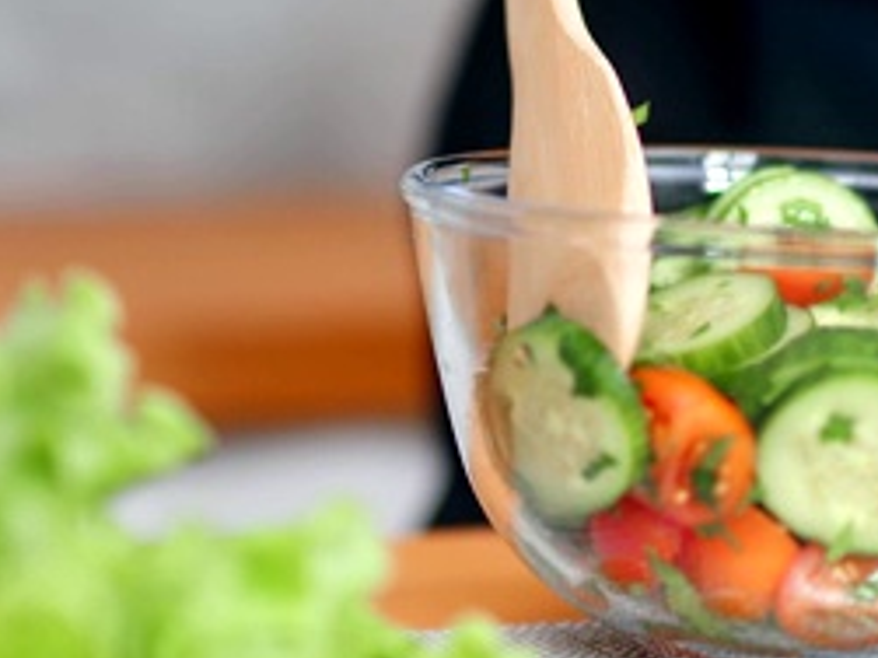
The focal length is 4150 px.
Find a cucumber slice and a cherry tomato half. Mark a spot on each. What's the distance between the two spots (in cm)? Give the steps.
Cucumber slice: at (841, 358), depth ≈ 100.8 cm
Cherry tomato half: at (694, 446), depth ≈ 101.8 cm
Offset in the image plane ≈ 4.2 cm
Depth offset = 101.8 − 100.8 = 1.0 cm
Total distance = √(offset in the image plane² + depth offset²) = √(4.2² + 1.0²) = 4.3 cm
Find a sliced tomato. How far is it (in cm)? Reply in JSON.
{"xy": [848, 600], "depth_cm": 102.9}
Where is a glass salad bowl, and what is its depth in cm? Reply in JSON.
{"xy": [802, 393], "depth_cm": 100.7}
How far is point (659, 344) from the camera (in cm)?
102.6
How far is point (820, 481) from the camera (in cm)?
100.7
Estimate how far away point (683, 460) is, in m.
1.020
